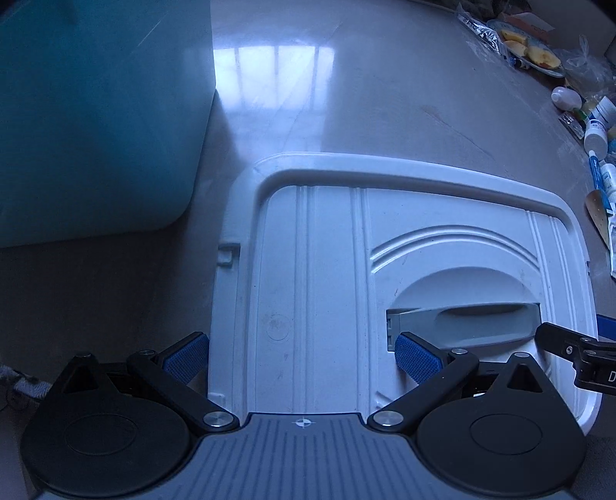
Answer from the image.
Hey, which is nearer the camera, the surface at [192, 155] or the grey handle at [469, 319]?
The grey handle at [469, 319]
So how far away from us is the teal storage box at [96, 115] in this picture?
About 77 mm
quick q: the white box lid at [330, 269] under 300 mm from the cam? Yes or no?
Yes
